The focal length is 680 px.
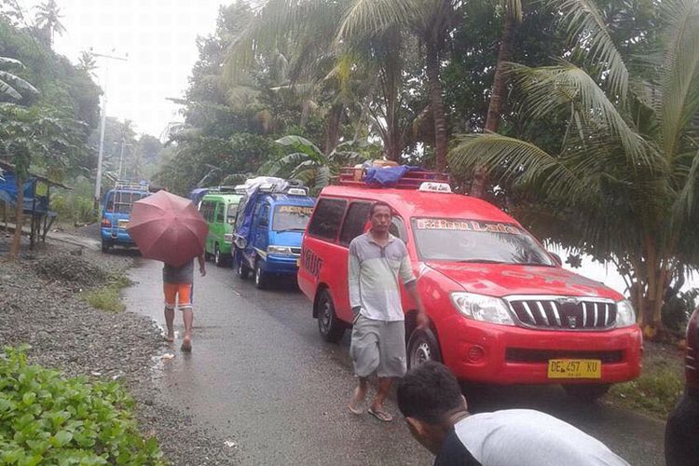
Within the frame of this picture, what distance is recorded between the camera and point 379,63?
13.4 m

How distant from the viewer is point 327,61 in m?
16.4

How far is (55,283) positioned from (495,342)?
27.5 feet

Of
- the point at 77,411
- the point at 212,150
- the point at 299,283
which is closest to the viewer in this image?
the point at 77,411

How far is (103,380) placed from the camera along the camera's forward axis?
20.0ft

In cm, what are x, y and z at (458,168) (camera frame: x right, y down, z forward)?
(162, -96, 1012)

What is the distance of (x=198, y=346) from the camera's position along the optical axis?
8039 millimetres

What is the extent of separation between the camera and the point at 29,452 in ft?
11.6

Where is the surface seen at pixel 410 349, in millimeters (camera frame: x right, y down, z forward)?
(566, 1076, 6305)

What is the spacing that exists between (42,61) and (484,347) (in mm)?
32106

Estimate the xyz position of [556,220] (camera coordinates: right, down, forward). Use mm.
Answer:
(3216, -195, 10547)

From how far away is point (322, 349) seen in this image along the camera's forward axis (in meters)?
8.30

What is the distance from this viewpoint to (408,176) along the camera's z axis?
8750 millimetres

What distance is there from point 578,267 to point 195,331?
20.1 ft

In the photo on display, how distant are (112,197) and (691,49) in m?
16.4

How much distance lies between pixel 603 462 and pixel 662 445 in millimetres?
4234

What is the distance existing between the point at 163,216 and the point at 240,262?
8461 mm

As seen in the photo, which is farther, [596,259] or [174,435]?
[596,259]

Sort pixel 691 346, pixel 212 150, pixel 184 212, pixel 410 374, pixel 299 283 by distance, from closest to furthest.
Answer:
pixel 410 374
pixel 691 346
pixel 184 212
pixel 299 283
pixel 212 150

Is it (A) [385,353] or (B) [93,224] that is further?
(B) [93,224]

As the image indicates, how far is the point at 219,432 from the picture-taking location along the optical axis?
16.8ft

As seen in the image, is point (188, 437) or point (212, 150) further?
point (212, 150)

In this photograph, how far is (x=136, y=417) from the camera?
16.6 ft
